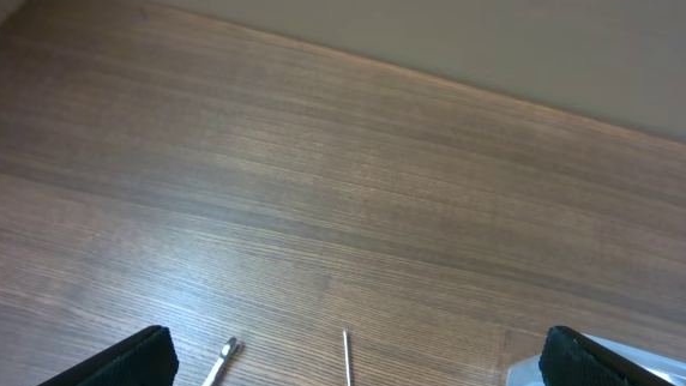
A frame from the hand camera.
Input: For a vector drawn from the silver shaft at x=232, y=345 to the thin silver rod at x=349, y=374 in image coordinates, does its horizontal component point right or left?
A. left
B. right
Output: B.
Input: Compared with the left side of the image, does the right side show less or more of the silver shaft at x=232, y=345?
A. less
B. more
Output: A.
